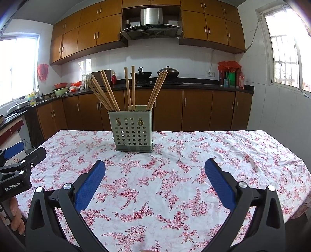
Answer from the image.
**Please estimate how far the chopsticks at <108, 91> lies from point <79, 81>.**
2.20 metres

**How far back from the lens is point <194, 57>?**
1.70 metres

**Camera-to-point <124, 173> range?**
0.29 metres

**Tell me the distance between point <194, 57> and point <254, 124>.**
1.44 metres

